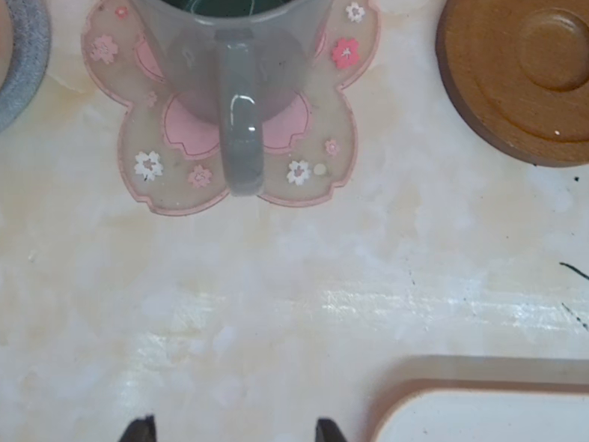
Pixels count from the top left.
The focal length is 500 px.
> Roughly how far is pixel [58, 219] from pixel [126, 144] in the actual scene?
47 millimeters
> Roughly how far is pixel [549, 114] from pixel [509, 38] in the actual scene?
40 millimeters
> Roughly how far is pixel [232, 343] from pixel [500, 109] in the actual scene?
165 millimeters
> Let me know the depth of pixel [509, 38].
255 millimeters
